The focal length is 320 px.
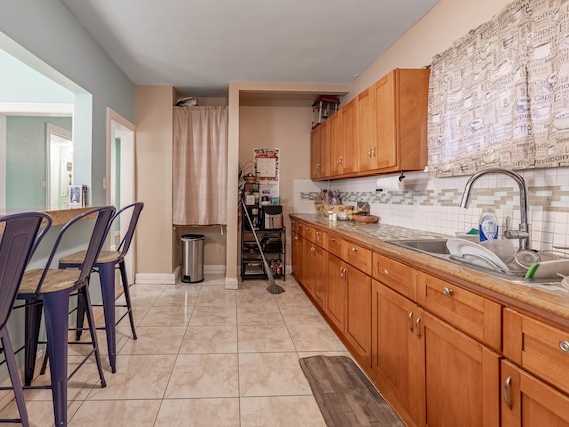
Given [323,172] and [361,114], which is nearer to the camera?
[361,114]

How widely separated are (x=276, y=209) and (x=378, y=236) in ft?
7.20

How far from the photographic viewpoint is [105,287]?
2.06 metres

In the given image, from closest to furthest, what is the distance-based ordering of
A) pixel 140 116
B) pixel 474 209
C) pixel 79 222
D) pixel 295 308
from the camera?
pixel 474 209 → pixel 79 222 → pixel 295 308 → pixel 140 116

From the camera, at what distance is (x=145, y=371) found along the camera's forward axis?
2028 millimetres

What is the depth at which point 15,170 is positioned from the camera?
371 cm

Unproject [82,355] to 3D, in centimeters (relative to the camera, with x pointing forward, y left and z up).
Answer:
(221, 145, -102)

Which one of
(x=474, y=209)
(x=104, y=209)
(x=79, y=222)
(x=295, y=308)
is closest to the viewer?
(x=104, y=209)

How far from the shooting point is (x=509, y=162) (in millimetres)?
1608

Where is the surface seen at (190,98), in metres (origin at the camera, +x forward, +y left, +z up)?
(4.09, 1.23, 1.50)

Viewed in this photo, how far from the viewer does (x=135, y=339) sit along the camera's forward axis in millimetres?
2474

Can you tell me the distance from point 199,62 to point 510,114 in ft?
9.16

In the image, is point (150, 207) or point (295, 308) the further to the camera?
point (150, 207)

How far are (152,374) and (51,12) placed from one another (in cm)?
249

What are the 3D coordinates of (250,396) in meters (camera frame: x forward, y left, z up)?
(1.82, 0.20, -1.05)

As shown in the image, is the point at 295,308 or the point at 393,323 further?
the point at 295,308

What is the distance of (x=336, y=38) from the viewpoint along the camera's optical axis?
279 cm

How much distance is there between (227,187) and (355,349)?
2555mm

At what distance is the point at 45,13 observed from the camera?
2.00 metres

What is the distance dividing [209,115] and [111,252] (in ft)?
7.69

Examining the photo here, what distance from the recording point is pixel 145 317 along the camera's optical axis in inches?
115

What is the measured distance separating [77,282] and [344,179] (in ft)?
10.7

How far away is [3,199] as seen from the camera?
123 inches
